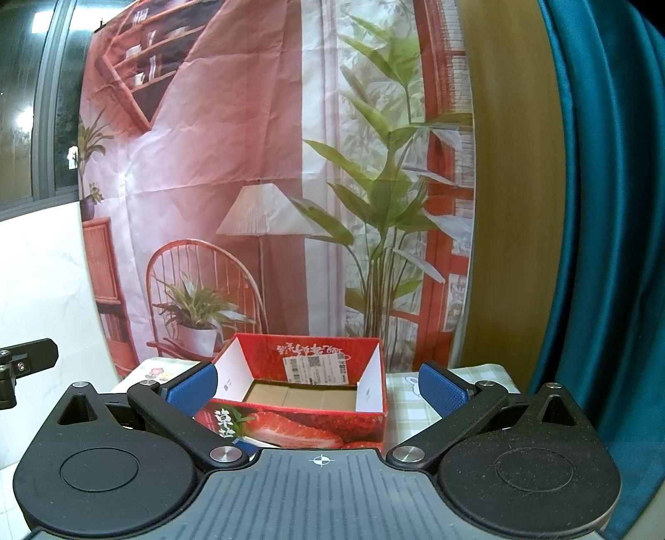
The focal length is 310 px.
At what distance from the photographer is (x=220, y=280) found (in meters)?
0.807

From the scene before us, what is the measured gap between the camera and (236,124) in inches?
26.67

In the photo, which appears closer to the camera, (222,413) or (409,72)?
(222,413)

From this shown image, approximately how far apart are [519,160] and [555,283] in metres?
0.326

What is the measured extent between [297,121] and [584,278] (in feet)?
2.219

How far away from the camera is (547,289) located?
0.658m

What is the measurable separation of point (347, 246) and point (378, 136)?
0.883 feet

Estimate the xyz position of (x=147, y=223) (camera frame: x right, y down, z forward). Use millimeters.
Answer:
(-522, -205, 829)

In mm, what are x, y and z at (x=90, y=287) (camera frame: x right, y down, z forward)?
(-982, -15, 1071)

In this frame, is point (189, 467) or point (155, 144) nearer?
point (189, 467)

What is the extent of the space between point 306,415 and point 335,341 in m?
0.231

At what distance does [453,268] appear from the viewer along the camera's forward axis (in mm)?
689

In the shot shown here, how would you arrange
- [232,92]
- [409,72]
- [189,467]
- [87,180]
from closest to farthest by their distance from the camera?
[189,467]
[409,72]
[232,92]
[87,180]

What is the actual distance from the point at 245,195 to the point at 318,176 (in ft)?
0.613

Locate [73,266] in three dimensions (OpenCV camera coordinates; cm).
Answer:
(-103.6, -10.3, 100.5)

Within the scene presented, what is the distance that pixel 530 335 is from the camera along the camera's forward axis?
71.1 centimetres

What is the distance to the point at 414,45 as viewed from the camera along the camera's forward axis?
0.520 meters

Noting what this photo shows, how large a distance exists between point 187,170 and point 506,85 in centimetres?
85.2

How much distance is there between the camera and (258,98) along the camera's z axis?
2.115 ft

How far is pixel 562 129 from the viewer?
19.78 inches

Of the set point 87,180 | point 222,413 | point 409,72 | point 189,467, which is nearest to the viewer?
point 189,467

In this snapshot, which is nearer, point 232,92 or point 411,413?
point 411,413

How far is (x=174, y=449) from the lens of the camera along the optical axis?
55 millimetres
